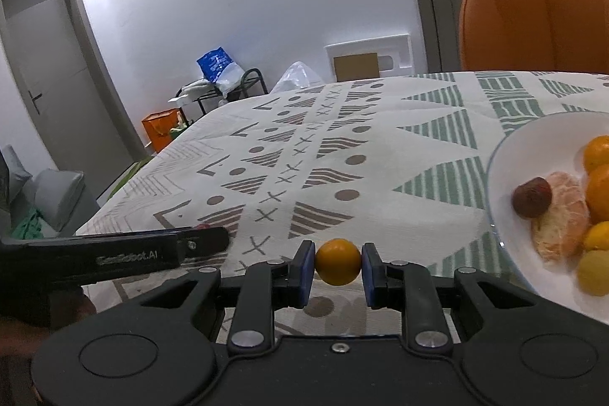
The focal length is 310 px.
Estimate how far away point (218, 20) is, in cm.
166.2
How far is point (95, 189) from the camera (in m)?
1.988
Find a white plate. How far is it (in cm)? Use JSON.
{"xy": [537, 144], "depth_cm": 19.2}
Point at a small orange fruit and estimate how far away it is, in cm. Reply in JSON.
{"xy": [338, 261], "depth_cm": 12.1}
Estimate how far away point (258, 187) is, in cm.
27.4
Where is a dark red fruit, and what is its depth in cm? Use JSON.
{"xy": [531, 197], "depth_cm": 15.4}
